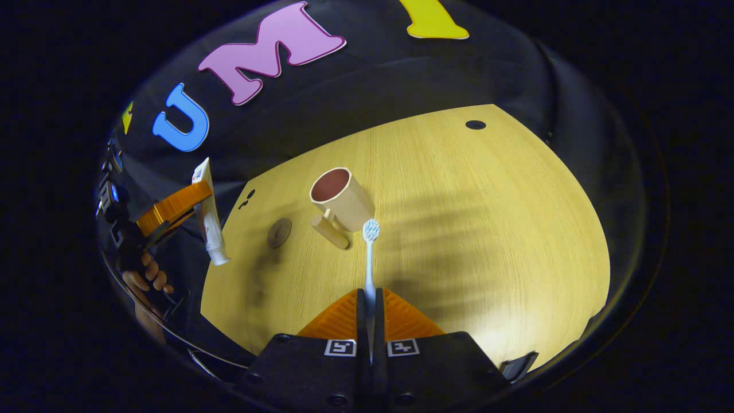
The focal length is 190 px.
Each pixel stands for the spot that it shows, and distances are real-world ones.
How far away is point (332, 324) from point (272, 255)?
1.193 ft

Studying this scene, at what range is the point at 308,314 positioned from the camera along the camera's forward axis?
25.7cm

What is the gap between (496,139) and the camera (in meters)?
0.306

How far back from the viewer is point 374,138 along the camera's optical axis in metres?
0.493

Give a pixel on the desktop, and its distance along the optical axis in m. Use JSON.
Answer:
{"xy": [471, 229], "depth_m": 0.237}

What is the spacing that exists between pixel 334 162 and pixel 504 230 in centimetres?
45.4

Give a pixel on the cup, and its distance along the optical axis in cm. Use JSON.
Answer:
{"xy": [338, 198], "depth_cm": 25.7}

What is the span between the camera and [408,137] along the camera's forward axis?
0.432m

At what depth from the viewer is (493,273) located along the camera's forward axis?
0.609 feet

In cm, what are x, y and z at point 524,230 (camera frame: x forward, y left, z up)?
(19.1, -22.7, -3.2)

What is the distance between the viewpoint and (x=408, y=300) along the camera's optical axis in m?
0.216

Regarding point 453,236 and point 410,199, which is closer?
point 453,236

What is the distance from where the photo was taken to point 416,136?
1.384 ft

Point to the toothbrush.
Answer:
[369,257]

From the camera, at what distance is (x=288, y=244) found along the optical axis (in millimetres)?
380

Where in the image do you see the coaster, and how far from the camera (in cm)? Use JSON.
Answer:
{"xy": [280, 233], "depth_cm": 41.6}

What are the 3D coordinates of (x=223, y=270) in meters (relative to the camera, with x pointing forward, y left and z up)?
(0.437, 0.470, -0.219)

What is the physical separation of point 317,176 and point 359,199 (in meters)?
0.261

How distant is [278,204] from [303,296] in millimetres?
329

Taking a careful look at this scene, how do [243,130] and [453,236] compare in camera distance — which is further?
[243,130]

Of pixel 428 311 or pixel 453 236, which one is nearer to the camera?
pixel 428 311
